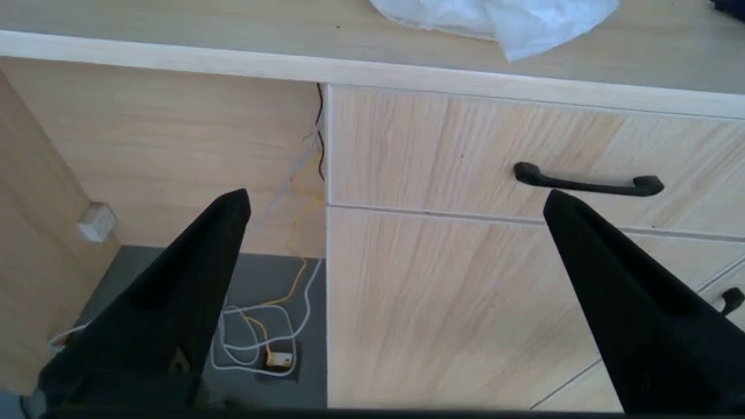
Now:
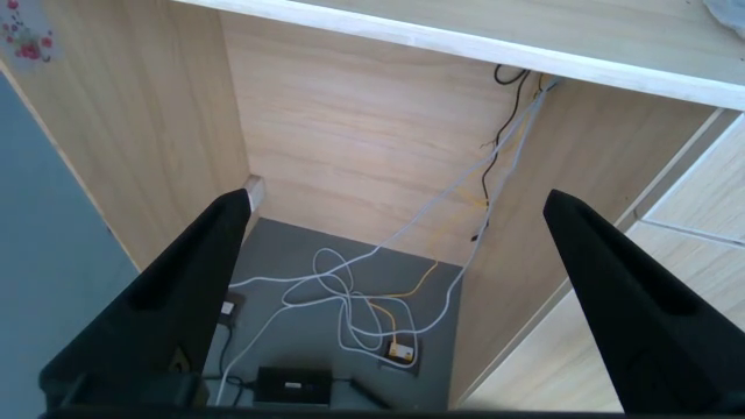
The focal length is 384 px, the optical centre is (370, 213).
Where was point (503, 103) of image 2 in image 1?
[312, 94]
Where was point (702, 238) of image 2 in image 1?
[392, 213]
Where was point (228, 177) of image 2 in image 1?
[53, 212]
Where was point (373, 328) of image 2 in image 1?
[248, 341]
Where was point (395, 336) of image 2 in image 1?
[268, 345]
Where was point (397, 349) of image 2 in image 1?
[275, 358]
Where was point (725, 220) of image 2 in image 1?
[399, 193]
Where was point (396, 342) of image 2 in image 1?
[271, 351]
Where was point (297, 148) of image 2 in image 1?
[129, 167]
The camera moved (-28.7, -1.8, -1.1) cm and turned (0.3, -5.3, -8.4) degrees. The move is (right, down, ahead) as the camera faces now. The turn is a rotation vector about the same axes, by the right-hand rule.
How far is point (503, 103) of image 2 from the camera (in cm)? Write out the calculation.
Same point in image 1: (312, 94)
Lens distortion: small
Corrected for the turn = (312, 94) rotated by (-0.3, 5.3, 8.4) degrees = (365, 93)
Shift in x = 365 - 503 = -138 px
Pixels from centre = 365 - 370 = -5 px
Depth = (focal length * move right - pixels from centre * move ahead) / shift = (384 * (-28.7) - (-5) * (-1.1)) / (-138) = (-11020.8 - 5.5) / (-138) = -11026.3 / (-138) = 79.9 cm
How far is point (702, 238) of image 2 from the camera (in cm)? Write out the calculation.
Same point in image 1: (392, 213)
Lens distortion: small
Corrected for the turn = (392, 213) rotated by (-0.3, 5.3, 8.4) degrees = (427, 221)
Shift in x = 427 - 702 = -275 px
Pixels from centre = 427 - 370 = 57 px
Depth = (focal length * move right - pixels from centre * move ahead) / shift = (384 * (-28.7) - 57 * (-1.1)) / (-275) = (-11020.8 - (-62.7)) / (-275) = -10958.1 / (-275) = 39.8 cm
